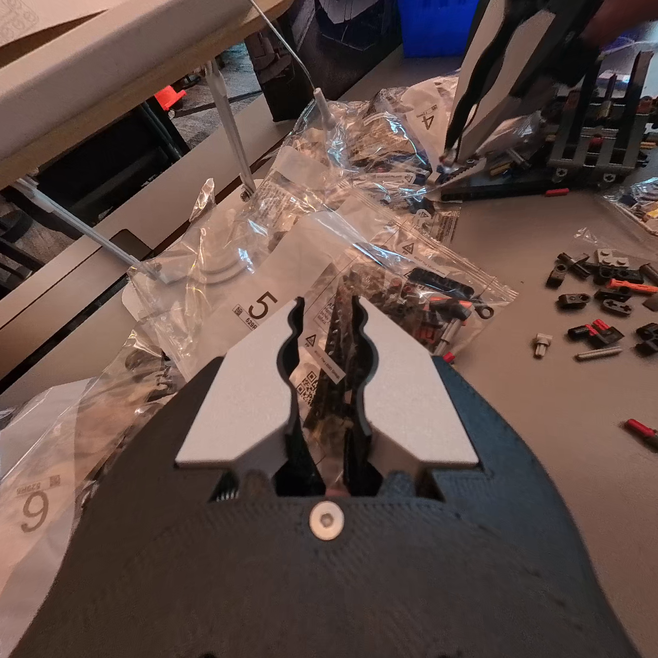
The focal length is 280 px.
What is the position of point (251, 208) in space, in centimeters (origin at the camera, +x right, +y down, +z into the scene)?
(-8.2, -12.7, 29.1)

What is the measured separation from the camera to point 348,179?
28.1cm

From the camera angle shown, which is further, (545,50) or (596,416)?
(545,50)

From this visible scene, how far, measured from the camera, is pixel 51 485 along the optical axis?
166mm

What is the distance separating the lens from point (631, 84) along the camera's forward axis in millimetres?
226

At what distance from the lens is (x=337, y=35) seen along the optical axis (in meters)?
0.377

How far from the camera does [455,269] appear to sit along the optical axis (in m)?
0.183

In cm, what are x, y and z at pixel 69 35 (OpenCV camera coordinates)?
(-12.2, -13.8, 13.0)

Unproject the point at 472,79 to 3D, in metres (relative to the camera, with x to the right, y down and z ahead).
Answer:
(0.119, -0.208, 0.230)

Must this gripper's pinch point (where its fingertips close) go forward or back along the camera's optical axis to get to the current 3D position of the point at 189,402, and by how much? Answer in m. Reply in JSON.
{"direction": "back", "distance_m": 0.075}

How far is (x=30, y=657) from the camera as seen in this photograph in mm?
39

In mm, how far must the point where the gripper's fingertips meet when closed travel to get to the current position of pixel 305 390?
63

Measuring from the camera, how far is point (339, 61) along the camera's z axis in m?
0.398

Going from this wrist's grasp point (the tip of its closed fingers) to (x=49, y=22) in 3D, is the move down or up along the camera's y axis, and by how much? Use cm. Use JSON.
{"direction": "up", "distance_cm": 12.8}

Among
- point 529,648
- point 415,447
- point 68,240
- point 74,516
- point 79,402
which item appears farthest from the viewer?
point 68,240

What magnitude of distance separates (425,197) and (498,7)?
0.131 meters

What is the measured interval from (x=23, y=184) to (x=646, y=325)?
38.4cm

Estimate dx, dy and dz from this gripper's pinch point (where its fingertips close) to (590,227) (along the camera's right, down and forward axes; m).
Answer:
(0.202, -0.064, 0.062)

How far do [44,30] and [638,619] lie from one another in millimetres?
378

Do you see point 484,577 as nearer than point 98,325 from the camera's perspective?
Yes

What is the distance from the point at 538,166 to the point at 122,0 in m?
0.316

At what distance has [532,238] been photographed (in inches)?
8.77

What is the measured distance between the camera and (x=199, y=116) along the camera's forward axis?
2385 millimetres

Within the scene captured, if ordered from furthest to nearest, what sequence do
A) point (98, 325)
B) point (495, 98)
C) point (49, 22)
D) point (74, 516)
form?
point (98, 325) > point (495, 98) > point (74, 516) > point (49, 22)

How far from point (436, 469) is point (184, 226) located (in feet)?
1.324

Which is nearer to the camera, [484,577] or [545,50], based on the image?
[484,577]

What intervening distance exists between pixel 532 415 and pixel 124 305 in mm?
391
